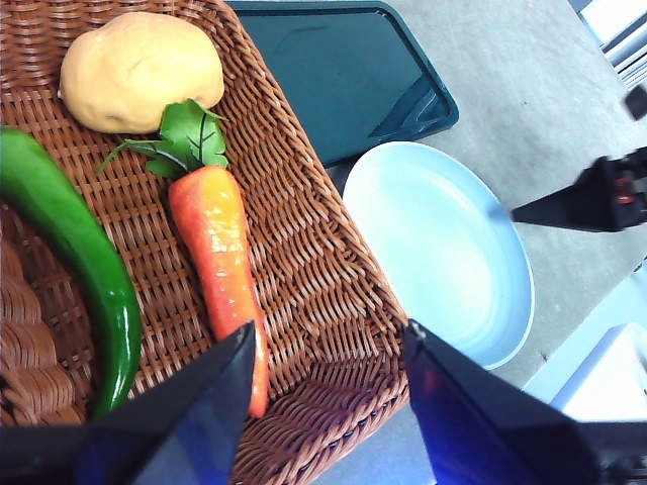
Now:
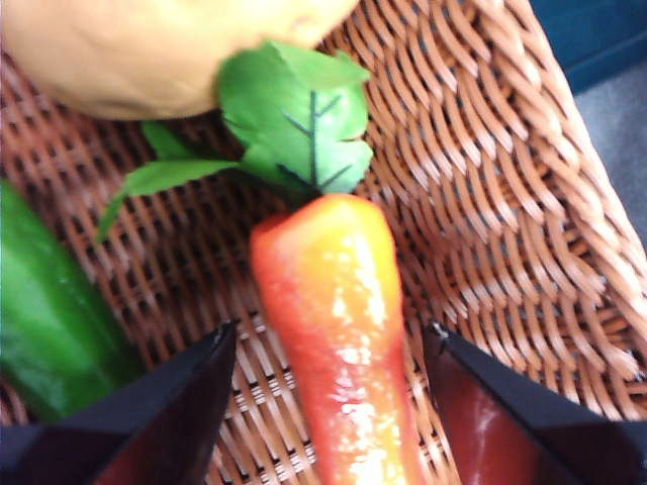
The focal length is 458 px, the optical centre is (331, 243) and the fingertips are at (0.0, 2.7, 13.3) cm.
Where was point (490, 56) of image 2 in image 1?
[277, 123]
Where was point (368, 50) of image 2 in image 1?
[223, 124]
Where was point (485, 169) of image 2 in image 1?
[279, 171]
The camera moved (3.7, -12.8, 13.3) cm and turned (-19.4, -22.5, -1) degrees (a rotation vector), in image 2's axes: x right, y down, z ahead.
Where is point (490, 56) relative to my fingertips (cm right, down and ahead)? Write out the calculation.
In image 1: (277, 123)
Lens distortion: small
Without the rotation = (277, 123) rotated by (19.4, 22.5, 1) degrees = (473, -77)
Shift in y = -77 − 56 = -133 px
Pixels from centre = -77 − 243 = -320 px
Depth = (focal length × move down − pixels from centre × move ahead) ÷ shift = (458 × (-12.8) − (-320) × 13.3) ÷ (-133) = (-5862.4 − (-4256)) ÷ (-133) = -1606.4 ÷ (-133) = 12.1 cm
Right of the camera = (x − centre x) × depth ÷ focal length = (490 − 331) × 12.1 ÷ 458 = 4.2 cm
Down from the camera = (y − centre y) × depth ÷ focal length = (56 − 243) × 12.1 ÷ 458 = -4.9 cm
From the fingertips = (right, down, depth) − fingertips = (4.2, -4.9, 12.1) − (0.0, 2.7, 13.3) = (4.2, -7.6, -1.2) cm
Between the fingers? no
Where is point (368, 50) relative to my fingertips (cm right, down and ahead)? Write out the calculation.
In image 1: (223, 124)
Lens distortion: small
Without the rotation = (223, 124) rotated by (19.4, 22.5, 1) degrees = (409, -64)
Shift in y = -64 − 50 = -114 px
Pixels from centre = -64 − 243 = -307 px
Depth = (focal length × move down − pixels from centre × move ahead) ÷ shift = (458 × (-12.8) − (-307) × 13.3) ÷ (-114) = (-5862.4 − (-4083.1)) ÷ (-114) = -1779.3 ÷ (-114) = 15.6 cm
Right of the camera = (x − centre x) × depth ÷ focal length = (368 − 331) × 15.6 ÷ 458 = 1.3 cm
Down from the camera = (y − centre y) × depth ÷ focal length = (50 − 243) × 15.6 ÷ 458 = -6.6 cm
From the fingertips = (right, down, depth) − fingertips = (1.3, -6.6, 15.6) − (0.0, 2.7, 13.3) = (1.3, -9.3, 2.3) cm
Between the fingers? no
